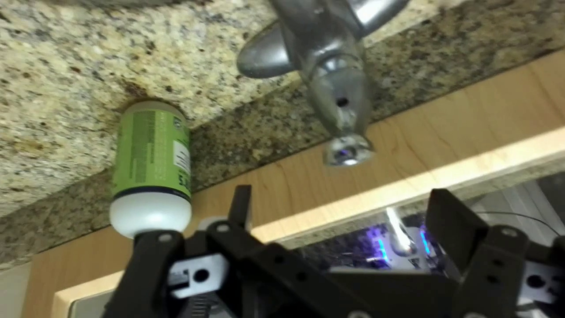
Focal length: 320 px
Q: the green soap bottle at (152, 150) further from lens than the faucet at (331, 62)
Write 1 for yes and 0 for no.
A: 1
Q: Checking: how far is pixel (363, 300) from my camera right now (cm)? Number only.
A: 8.4
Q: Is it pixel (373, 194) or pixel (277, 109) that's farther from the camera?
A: pixel (277, 109)
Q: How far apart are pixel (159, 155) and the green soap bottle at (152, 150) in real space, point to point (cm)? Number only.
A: 0.7
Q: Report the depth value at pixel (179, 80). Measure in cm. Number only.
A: 30.0
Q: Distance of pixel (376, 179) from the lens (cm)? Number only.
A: 24.7
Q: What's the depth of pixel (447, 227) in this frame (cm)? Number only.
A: 14.3
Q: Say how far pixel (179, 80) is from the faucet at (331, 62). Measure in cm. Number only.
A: 15.1
